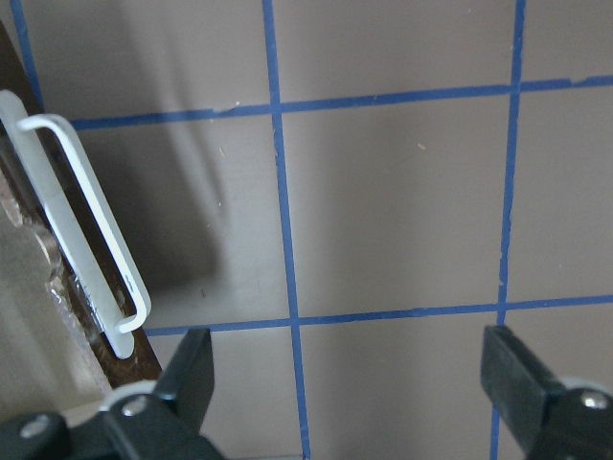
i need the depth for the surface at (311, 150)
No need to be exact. 46 centimetres, roughly.
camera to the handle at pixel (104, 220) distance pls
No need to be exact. 32 centimetres from the camera.
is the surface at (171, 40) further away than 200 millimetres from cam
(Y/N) Y.
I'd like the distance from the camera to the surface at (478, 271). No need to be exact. 50 centimetres, roughly.
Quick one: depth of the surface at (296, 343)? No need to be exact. It's 53 centimetres away.
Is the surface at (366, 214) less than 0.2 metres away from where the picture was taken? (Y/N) N.
